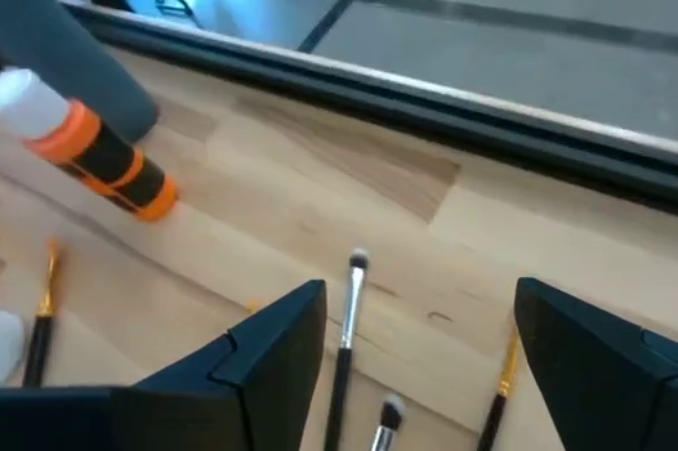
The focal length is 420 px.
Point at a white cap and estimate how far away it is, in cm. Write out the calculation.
Location: (22, 102)
Opposite edges: (6, 127), (41, 80)
Apparent span = sqrt((41 - 6)^2 + (127 - 80)^2) = 59 px
Physical span: about 2.7 cm
Distance = focal length * physical span / apparent span = 420 * 2.7 / 59 = 19.2 cm
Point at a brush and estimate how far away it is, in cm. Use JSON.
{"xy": [360, 262], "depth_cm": 21.7}
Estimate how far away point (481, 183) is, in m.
0.22
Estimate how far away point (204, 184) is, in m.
0.27
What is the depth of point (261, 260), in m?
0.23
